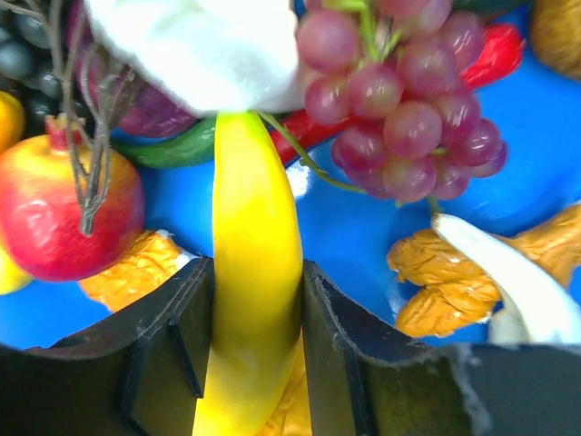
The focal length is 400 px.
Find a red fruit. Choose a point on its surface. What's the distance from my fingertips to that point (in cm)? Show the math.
Where the fingertips would meet: at (256, 266), depth ≈ 14.9 cm
Red fruit: at (30, 206), depth ≈ 17.7 cm
Forward = object depth - fingertip depth = 17.7 - 14.9 = 2.8 cm
Right of the fingertips ≈ -10.3 cm
Down from the fingertips ≈ -2.4 cm
Total distance = √(forward² + right² + down²) = √(2.8² + (-10.3)² + (-2.4)²) = 10.9 cm
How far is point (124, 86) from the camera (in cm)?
15.0
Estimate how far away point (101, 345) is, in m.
0.068
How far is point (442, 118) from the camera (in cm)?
12.9
